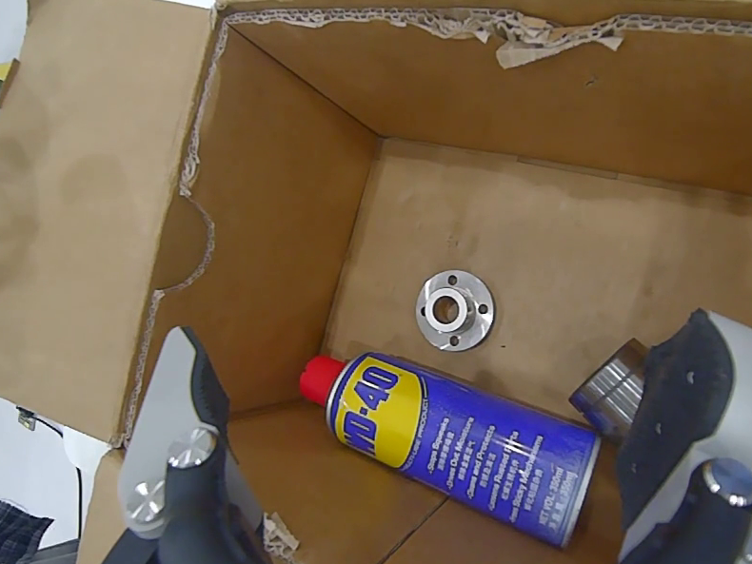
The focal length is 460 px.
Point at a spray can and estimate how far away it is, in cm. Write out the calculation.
Position in the image: (459, 453)
Edges: (327, 395), (585, 493)
Span in pixels = √((585 - 327)² + (493 - 395)²) = 276 px
Real span ≈ 16.2 cm
Distance from the camera = focal length × real span / span in pixels = 460 × 16.2 / 276 = 27.0 cm
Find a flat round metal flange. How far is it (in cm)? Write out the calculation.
Position in the image: (454, 312)
Edges: (455, 269), (455, 352)
Span in pixels = 352 - 269 = 83 px
Real span ≈ 5.9 cm
Distance from the camera = focal length × real span / span in pixels = 460 × 5.9 / 83 = 32.7 cm
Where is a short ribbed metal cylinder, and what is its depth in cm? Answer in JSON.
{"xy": [610, 388], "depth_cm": 24.1}
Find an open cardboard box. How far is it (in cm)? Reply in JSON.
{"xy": [585, 126], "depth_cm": 22.3}
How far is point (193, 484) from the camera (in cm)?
7.7
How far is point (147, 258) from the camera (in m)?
0.23
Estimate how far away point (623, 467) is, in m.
0.10
